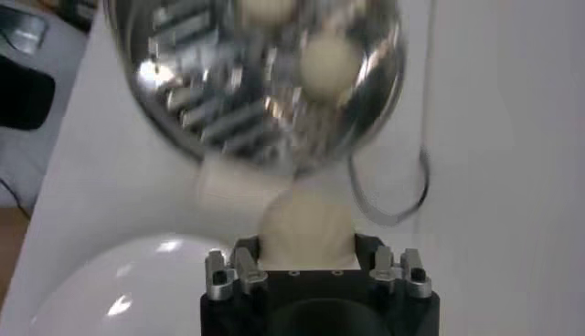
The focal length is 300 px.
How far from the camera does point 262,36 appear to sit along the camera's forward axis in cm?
35.2

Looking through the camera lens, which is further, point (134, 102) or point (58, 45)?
point (58, 45)

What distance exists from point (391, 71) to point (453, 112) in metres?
0.271

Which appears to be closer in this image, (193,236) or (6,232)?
(193,236)

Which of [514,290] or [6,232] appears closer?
[514,290]

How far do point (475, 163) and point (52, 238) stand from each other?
61.3 centimetres

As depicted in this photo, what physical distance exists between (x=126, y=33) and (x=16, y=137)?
0.775 meters

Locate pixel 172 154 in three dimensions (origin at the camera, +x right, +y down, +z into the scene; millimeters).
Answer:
(-184, -28, 450)

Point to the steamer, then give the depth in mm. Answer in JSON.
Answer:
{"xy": [228, 100], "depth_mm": 334}

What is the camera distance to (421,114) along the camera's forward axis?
603mm

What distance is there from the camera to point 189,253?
42.4 cm

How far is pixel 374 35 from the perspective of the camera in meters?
0.361

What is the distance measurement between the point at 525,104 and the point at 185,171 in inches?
19.57

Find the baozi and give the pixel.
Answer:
(306, 228)

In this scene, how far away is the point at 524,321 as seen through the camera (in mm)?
357

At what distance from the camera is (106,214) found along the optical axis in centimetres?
41.2

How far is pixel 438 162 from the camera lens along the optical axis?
0.547m

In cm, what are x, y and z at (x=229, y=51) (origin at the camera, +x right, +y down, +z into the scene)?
(-7.4, -13.8, 34.0)

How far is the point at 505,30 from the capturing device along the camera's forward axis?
0.476m
